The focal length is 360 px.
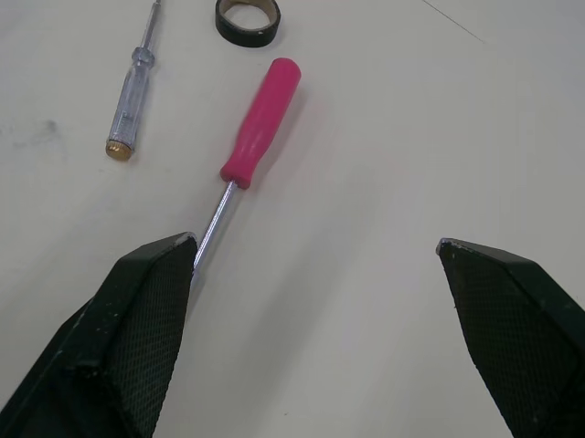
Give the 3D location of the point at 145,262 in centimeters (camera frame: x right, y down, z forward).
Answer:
(-3.0, 0.8, 7.1)

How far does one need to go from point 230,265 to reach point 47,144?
4.60 inches

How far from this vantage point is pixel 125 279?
66 millimetres

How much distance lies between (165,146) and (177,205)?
3.6 cm

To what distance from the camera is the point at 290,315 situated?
19.3 cm

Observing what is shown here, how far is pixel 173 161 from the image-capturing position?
0.663 feet

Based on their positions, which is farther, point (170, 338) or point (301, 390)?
point (301, 390)

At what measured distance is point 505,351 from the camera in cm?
7.2

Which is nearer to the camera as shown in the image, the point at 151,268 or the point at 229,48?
the point at 151,268

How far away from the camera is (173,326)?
0.082 metres

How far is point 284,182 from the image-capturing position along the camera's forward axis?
0.215 metres

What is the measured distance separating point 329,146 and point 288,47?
0.255 feet

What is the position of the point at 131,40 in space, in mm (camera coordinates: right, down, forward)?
(-100, -111, 215)

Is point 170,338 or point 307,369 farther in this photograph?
point 307,369

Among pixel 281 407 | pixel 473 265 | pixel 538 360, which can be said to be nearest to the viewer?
pixel 538 360

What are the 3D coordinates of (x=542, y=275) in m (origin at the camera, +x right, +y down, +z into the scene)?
(0.049, 0.010, 0.069)

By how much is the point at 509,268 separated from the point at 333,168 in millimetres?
161

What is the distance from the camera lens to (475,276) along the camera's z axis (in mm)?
82

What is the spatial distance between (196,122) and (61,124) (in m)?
0.071

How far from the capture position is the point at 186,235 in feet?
0.320

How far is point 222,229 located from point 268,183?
3.9cm

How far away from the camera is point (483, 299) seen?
0.079 meters

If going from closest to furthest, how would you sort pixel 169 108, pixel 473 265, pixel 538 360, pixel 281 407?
pixel 538 360 < pixel 473 265 < pixel 281 407 < pixel 169 108
